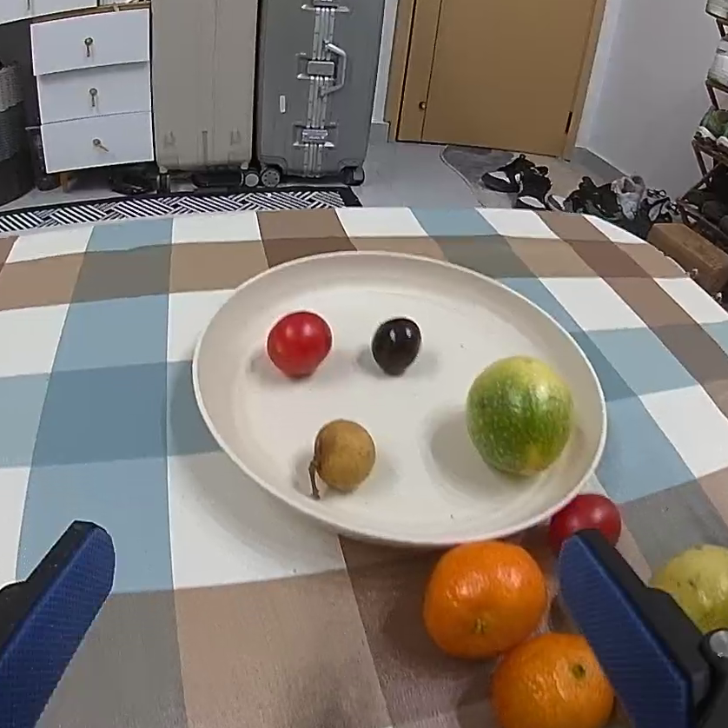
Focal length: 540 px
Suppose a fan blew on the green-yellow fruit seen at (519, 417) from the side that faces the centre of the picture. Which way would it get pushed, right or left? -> right
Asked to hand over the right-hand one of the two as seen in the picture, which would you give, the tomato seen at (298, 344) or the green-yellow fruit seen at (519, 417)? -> the green-yellow fruit
